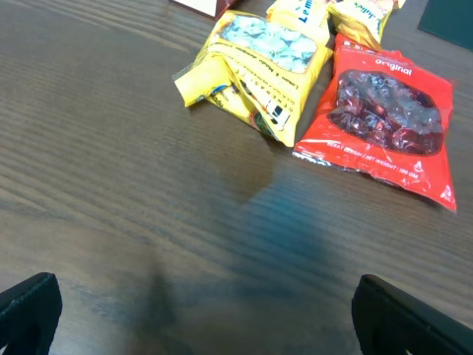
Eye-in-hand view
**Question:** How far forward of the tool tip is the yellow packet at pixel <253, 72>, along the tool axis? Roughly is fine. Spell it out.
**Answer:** sixteen centimetres

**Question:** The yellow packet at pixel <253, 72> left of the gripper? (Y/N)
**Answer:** N

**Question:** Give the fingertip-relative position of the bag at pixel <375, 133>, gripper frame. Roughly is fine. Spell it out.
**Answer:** twelve centimetres right; zero centimetres up; fifteen centimetres forward

